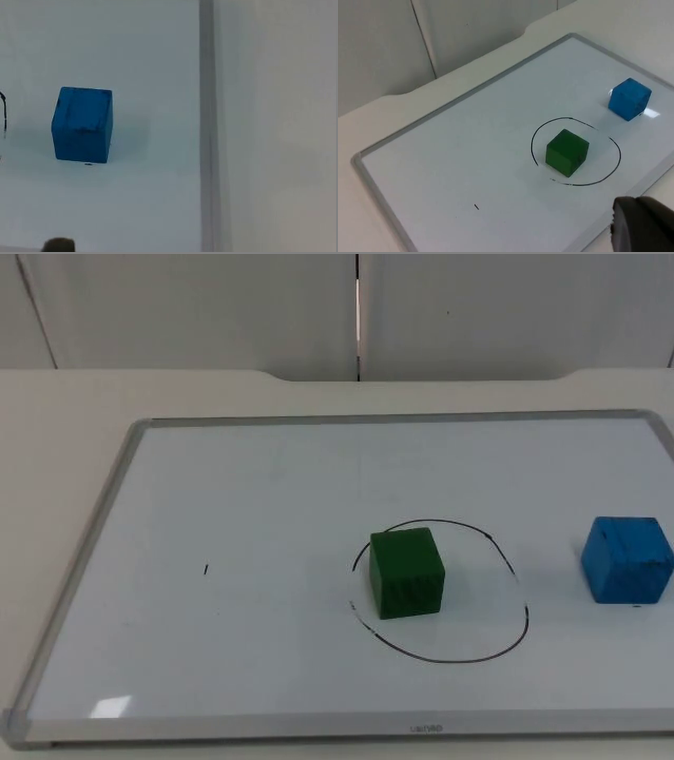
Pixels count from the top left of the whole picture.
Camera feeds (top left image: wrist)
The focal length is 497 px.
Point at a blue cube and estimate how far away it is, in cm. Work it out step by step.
Pixel: (82, 125)
Opposite edges: (79, 162), (84, 88)
Size in pixels = sqrt((84 - 79)^2 + (162 - 88)^2) = 74 px
Real size: about 6.7 cm
Distance from the camera = focal length * real size / size in pixels = 497 * 6.7 / 74 = 45.0 cm
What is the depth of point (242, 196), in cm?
43.6
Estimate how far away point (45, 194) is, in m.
0.45
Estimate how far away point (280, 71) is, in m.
0.53
